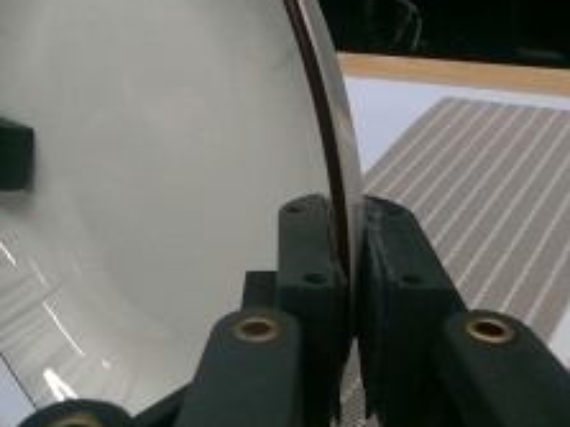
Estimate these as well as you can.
The depth at point (x=290, y=118) is 4 inches.
Comparing point (x=205, y=241) and point (x=228, y=106), the smaller distance from the camera belongs to point (x=228, y=106).
Seen from the camera, point (x=226, y=83) lies at a depth of 5 inches.
Between point (x=374, y=31) and point (x=315, y=44), the one closer to the camera is point (x=315, y=44).
Seen from the camera, point (x=371, y=210) lies at a depth of 4 inches.
A straight line from point (x=315, y=44) to point (x=228, y=106) would be 2 inches long.
Between point (x=290, y=118) and point (x=205, y=241), the distance is 2 inches.
